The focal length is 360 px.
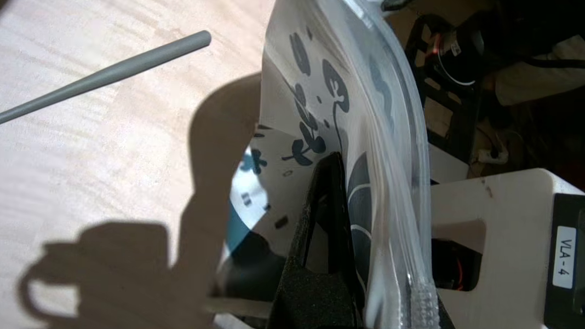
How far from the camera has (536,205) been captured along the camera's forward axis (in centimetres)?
24.6

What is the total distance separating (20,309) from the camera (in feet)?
0.695

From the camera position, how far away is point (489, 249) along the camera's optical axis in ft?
0.874

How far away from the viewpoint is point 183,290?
9.90 inches

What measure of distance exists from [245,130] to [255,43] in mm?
79

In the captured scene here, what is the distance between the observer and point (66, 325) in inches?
8.64

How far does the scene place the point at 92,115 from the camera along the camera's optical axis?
247 mm

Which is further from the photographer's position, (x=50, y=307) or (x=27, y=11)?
(x=27, y=11)

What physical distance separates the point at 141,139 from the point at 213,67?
81 millimetres

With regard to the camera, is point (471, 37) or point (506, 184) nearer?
point (506, 184)

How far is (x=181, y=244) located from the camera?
10.07 inches

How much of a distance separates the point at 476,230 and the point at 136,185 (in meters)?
0.280

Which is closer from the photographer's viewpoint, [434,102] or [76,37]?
[76,37]

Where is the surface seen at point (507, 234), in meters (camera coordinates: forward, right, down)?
(0.257, 0.162, 0.053)

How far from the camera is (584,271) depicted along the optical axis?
8.25 inches

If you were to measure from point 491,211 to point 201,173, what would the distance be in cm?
23.3

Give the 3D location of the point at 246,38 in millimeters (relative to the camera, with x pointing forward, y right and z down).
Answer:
(308, -38, -107)
